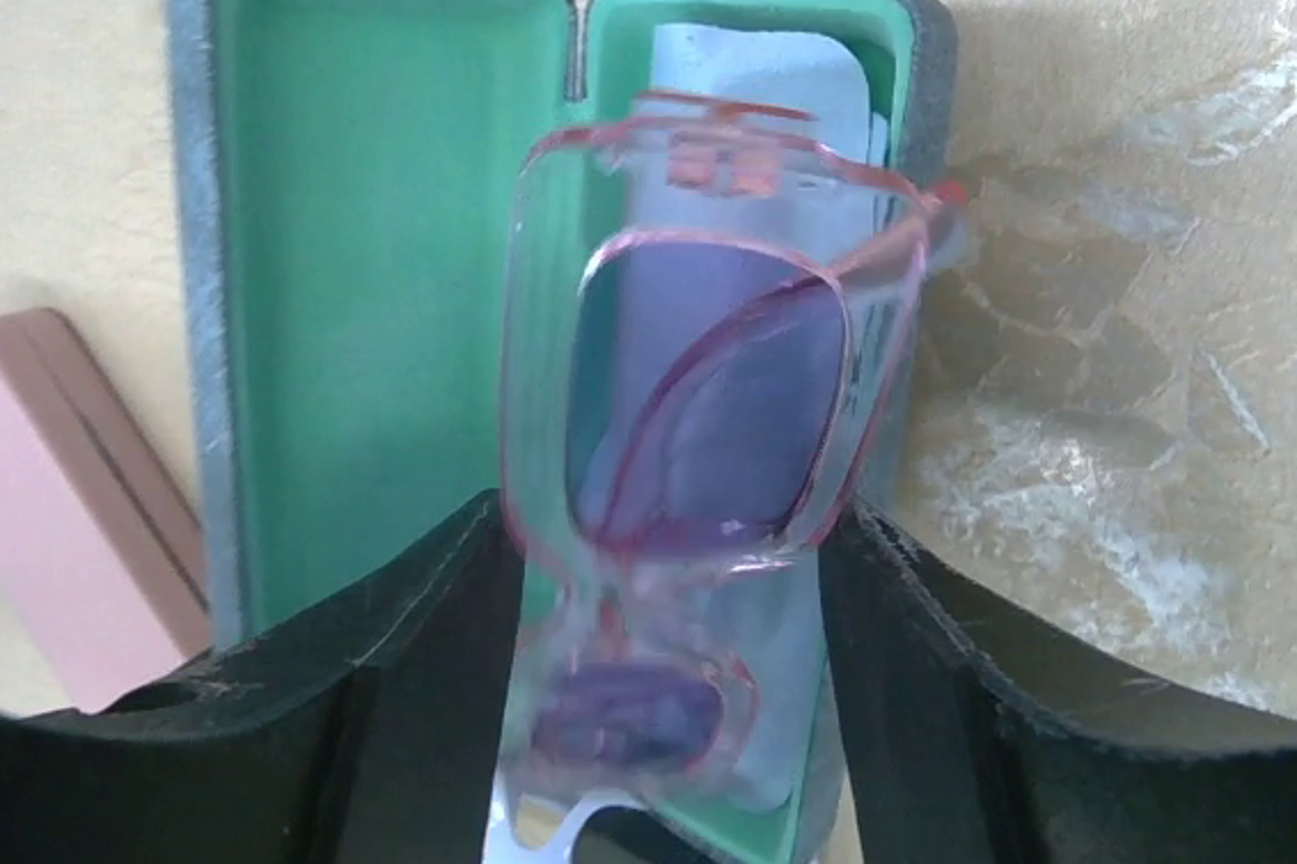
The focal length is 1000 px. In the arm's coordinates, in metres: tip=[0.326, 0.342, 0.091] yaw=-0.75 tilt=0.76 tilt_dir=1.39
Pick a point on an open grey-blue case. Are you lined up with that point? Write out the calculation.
Open grey-blue case: at (193, 289)
Spot straight below the gripper: (661, 568)
Gap right in the image ≈ -0.069 m
Gap up in the image ≈ 0.040 m
Image right, in the arm's axes = (cos(yaw), sin(yaw)) = (cos(-0.75), sin(-0.75)) = (0.732, -0.682)
Image up, in the arm's axes = (-sin(yaw), cos(yaw)) = (0.682, 0.732)
Move = gap right × image right + gap up × image up = -0.069 × (0.732, -0.682) + 0.040 × (0.682, 0.732) = (-0.023, 0.076) m
Target = tip + move = (0.326, 0.342) + (-0.023, 0.076) = (0.303, 0.418) m
Length of the move = √((-0.023)² + 0.076²) = 0.079 m
Lined up (within 0.02 m)? 0.079 ≥ 0.02, so no
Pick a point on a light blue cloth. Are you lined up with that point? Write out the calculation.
Light blue cloth: at (764, 81)
Spot straight below the gripper: (661, 568)
Gap right in the image ≈ 0.005 m
Gap up in the image ≈ 0.071 m
Image right, in the arm's axes = (cos(yaw), sin(yaw)) = (cos(-0.75), sin(-0.75)) = (0.732, -0.682)
Image up, in the arm's axes = (-sin(yaw), cos(yaw)) = (0.682, 0.732)
Move = gap right × image right + gap up × image up = 0.005 × (0.732, -0.682) + 0.071 × (0.682, 0.732) = (0.052, 0.049) m
Target = tip + move = (0.326, 0.342) + (0.052, 0.049) = (0.378, 0.391) m
Length of the move = √(0.052² + 0.049²) = 0.071 m
Lined up (within 0.02 m)? 0.071 ≥ 0.02, so no
